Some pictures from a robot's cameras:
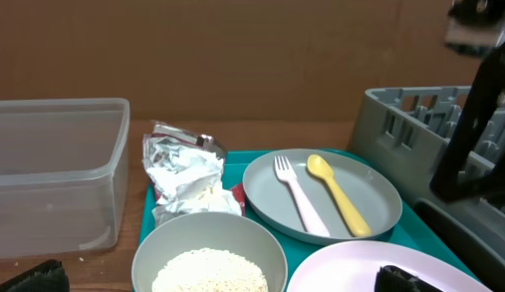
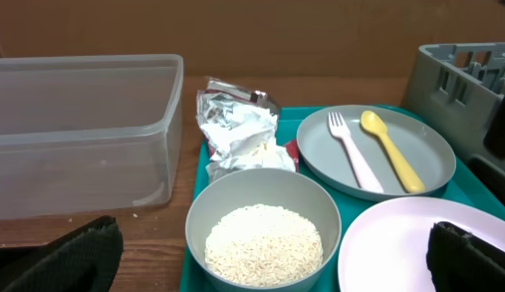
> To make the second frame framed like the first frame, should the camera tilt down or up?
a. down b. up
b.
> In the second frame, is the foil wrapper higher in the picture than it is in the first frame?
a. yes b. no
a.
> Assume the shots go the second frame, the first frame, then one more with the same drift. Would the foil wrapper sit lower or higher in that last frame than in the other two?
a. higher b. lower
b.
